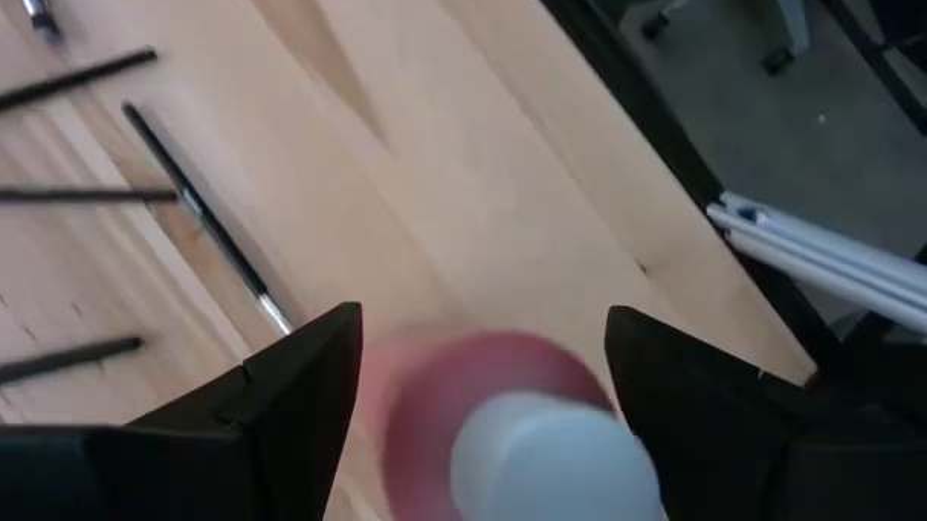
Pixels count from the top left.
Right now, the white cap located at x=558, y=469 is 4.4 cm from the gripper tips.
